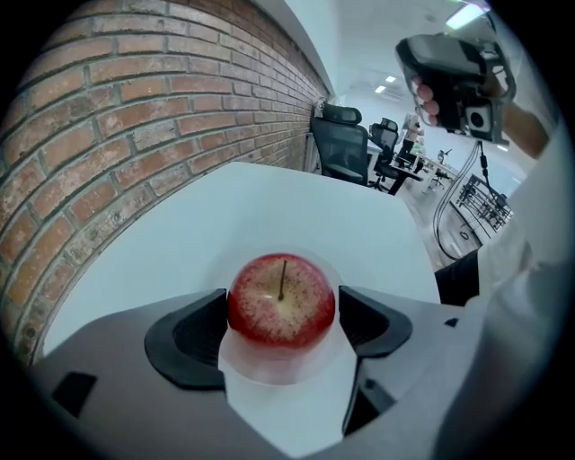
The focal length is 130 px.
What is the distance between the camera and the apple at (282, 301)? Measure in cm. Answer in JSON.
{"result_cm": 6.2}
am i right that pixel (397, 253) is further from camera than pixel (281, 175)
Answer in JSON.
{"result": false}
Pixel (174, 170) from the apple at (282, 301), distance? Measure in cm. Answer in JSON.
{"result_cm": 39.9}
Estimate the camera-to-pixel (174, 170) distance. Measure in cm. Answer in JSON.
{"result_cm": 27.2}
